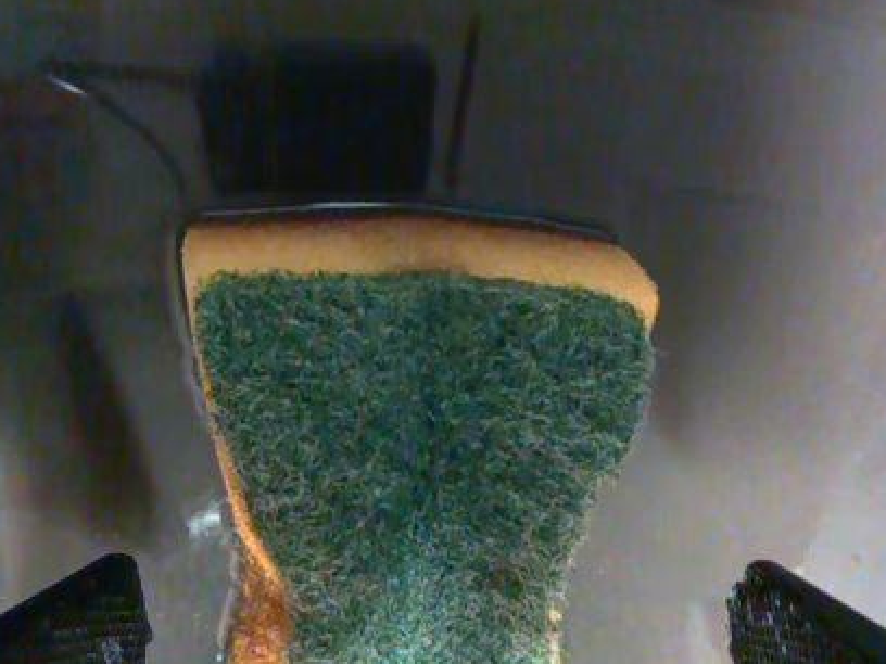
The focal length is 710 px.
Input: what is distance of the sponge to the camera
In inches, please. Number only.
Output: 3.3
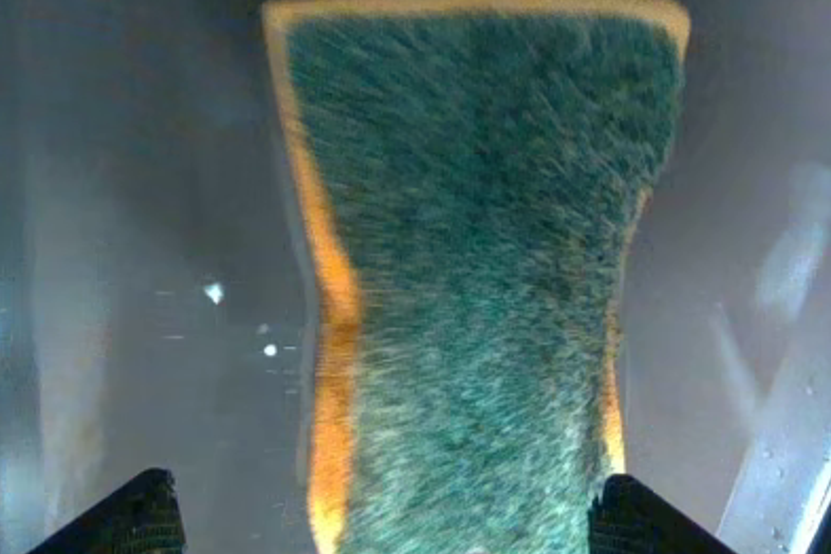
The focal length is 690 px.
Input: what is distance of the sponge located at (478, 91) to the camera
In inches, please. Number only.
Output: 3.4
